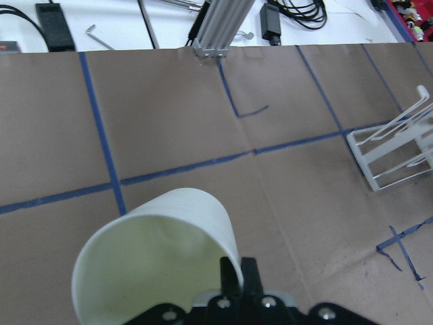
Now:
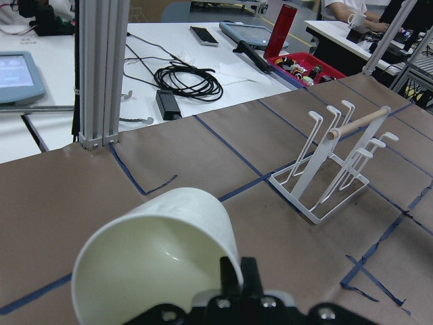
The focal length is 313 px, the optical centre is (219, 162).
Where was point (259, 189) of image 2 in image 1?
[335, 143]
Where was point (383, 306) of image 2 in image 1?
[404, 276]
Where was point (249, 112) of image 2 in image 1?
[350, 56]
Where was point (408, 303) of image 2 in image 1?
[425, 281]
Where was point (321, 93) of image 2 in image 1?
[427, 56]
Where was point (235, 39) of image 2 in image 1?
out of view
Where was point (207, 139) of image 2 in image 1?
[302, 77]
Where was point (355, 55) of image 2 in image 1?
out of view
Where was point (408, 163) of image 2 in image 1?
out of view
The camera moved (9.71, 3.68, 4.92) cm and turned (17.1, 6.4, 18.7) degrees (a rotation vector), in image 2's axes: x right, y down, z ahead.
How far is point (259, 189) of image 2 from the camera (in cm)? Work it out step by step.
Match in image 1: (335, 143)
Lens distortion: small
Corrected for the turn = (335, 143) rotated by (-17.1, -6.4, -18.7) degrees = (301, 205)
Parallax in x = 301 - 259 = 42 px
Pixels from centre = 301 - 219 = 82 px
Depth = (focal length * move right - pixels from centre * move ahead) / parallax = (313 * 9.71 - 82 * 4.92) / 42 = (3039.23 - 403.44) / 42 = 2635.79 / 42 = 62.8 cm
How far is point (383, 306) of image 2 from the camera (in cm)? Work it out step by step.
Match in image 1: (404, 276)
Lens distortion: small
Corrected for the turn = (404, 276) rotated by (-17.1, -6.4, -18.7) degrees = (424, 314)
Parallax in x = 424 - 383 = 41 px
Pixels from centre = 424 - 219 = 205 px
Depth = (focal length * move right - pixels from centre * move ahead) / parallax = (313 * 9.71 - 205 * 4.92) / 41 = (3039.23 - 1008.6) / 41 = 2030.63 / 41 = 49.5 cm
